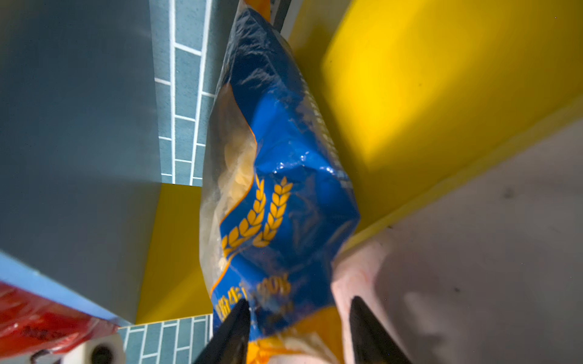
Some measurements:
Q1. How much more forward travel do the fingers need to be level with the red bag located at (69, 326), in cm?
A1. 3 centimetres

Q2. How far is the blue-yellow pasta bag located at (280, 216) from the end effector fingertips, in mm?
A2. 40 millimetres

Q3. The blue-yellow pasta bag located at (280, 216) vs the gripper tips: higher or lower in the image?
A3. higher

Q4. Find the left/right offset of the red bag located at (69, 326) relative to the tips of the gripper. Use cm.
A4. left by 16 centimetres

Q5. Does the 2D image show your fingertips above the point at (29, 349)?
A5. yes

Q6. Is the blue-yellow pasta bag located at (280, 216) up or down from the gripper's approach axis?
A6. up

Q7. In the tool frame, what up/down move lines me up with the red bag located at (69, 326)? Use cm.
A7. down by 6 centimetres

